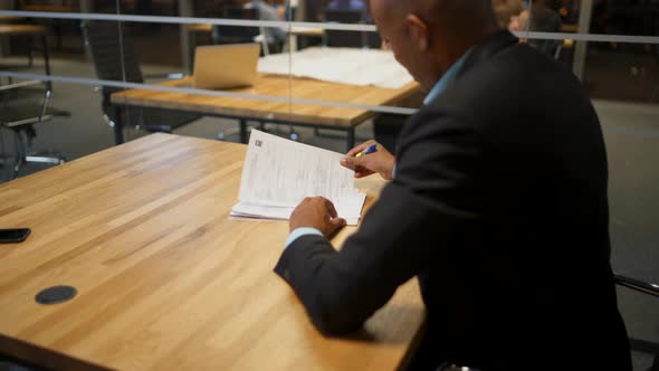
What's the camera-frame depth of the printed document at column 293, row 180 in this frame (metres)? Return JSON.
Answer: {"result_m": 2.166}
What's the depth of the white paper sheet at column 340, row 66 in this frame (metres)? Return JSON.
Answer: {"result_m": 3.617}
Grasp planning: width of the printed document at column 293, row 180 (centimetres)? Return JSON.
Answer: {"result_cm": 17.7}
